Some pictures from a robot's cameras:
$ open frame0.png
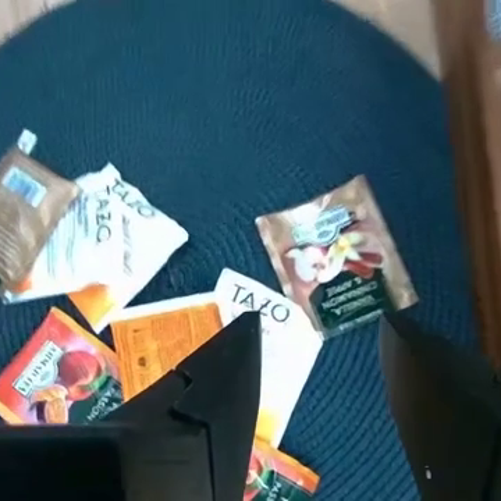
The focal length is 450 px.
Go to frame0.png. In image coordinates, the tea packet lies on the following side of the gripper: right.
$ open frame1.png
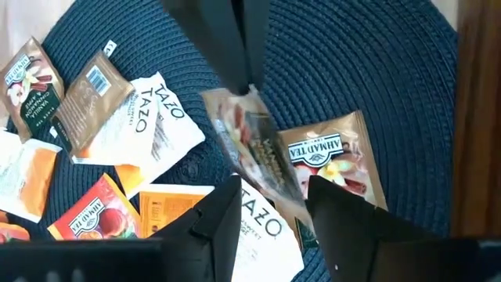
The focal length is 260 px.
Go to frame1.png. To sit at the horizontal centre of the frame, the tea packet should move right.
